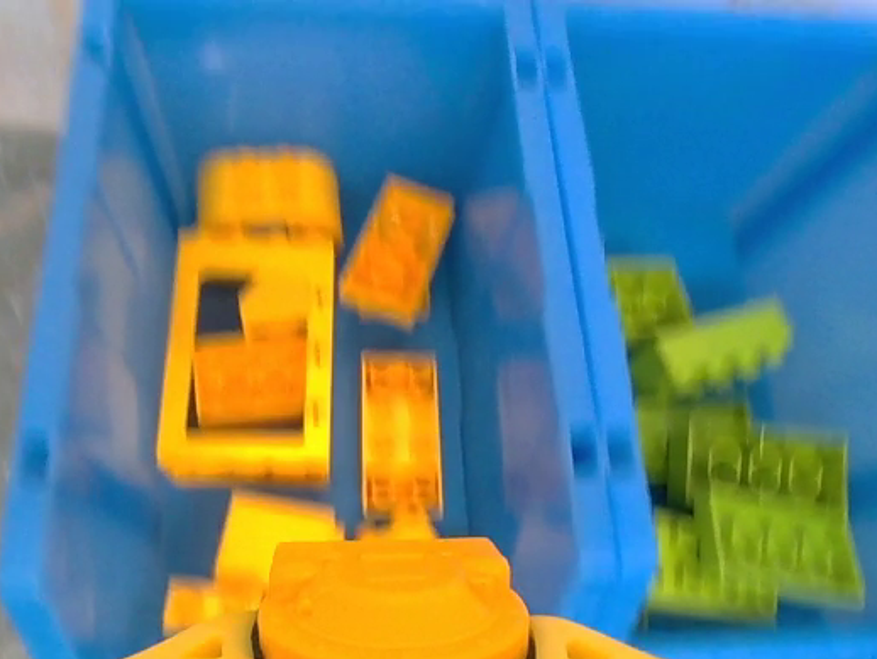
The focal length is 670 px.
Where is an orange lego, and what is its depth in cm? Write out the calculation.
Location: (391, 263)
Endpoints: (358, 239), (435, 264)
Apparent size = sqrt((435 - 358)^2 + (264 - 239)^2) = 81 px
Real size: about 3.4 cm
Distance = focal length * real size / apparent size = 670 * 3.4 / 81 = 28.1 cm
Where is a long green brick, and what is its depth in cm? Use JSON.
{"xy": [689, 588], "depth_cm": 23.6}
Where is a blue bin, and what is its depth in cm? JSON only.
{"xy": [754, 148], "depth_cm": 29.4}
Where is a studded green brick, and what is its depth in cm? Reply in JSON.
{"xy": [788, 541], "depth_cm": 24.6}
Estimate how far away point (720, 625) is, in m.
0.24
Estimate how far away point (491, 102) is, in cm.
24.1
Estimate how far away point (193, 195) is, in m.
0.29
